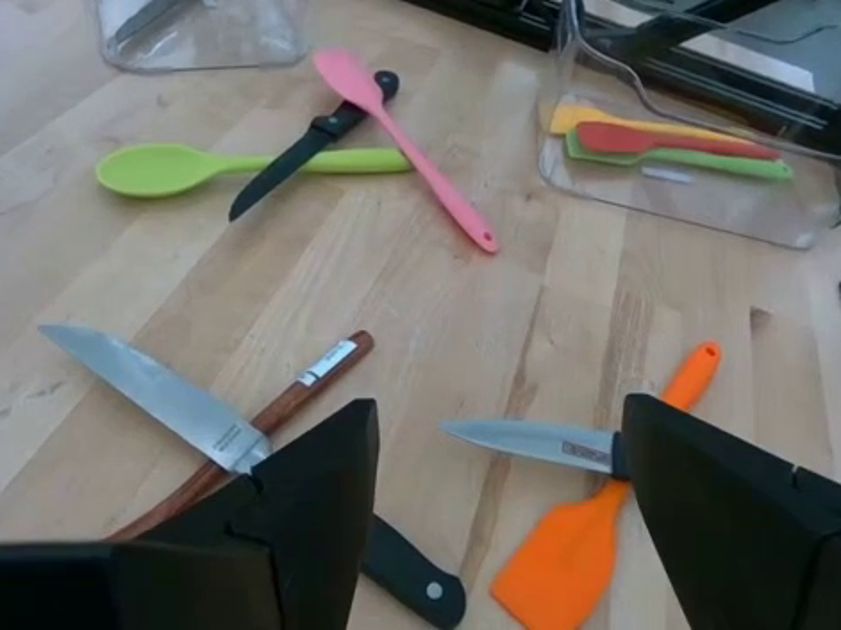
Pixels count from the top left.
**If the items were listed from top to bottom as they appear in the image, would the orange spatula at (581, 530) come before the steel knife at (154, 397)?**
No

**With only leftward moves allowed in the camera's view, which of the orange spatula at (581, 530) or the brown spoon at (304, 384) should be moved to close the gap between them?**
The orange spatula

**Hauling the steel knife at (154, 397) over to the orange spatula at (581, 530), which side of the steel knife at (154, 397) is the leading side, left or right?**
Right

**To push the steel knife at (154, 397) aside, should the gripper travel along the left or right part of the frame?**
Left

